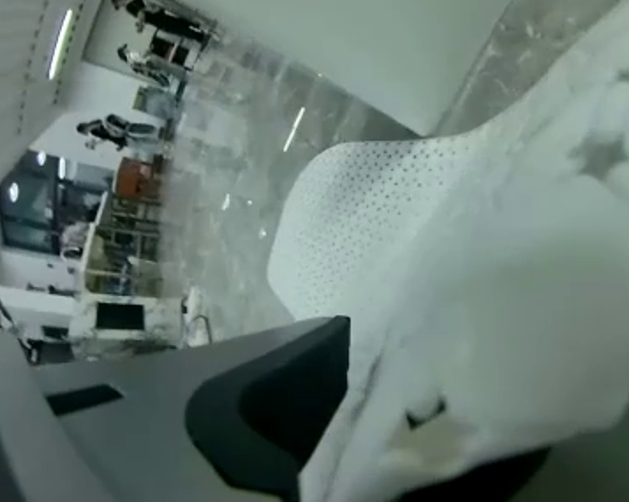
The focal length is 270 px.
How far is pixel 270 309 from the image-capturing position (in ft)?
2.109

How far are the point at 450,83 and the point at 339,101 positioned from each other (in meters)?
0.258

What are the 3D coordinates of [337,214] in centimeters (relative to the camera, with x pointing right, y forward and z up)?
(3.8, 44.8, 6.2)

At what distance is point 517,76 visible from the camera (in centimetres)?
20.1

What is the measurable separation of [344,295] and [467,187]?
25.1 centimetres

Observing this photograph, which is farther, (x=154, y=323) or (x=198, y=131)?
(x=154, y=323)

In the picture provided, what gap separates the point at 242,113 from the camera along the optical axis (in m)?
0.979

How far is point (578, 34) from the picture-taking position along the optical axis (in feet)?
0.425

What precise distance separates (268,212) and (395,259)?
413mm

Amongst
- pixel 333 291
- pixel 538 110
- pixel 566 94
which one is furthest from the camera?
pixel 333 291

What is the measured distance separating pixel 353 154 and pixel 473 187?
22.4 cm

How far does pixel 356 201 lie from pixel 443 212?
15.4cm

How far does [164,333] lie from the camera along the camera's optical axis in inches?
91.86

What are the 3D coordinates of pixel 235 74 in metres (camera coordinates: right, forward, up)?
(-0.460, 1.212, 0.889)

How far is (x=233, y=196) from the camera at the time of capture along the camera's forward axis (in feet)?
2.999

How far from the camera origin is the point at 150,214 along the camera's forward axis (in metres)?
3.970

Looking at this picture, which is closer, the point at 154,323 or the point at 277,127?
the point at 277,127

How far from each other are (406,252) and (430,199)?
3.00 inches

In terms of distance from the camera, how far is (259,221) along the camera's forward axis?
2.349 feet

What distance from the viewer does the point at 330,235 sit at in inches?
18.20

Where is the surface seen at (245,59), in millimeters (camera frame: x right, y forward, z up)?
(-386, 1108, 913)

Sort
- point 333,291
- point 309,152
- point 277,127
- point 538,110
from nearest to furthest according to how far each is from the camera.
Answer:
point 538,110, point 333,291, point 309,152, point 277,127

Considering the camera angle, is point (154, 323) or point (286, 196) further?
point (154, 323)
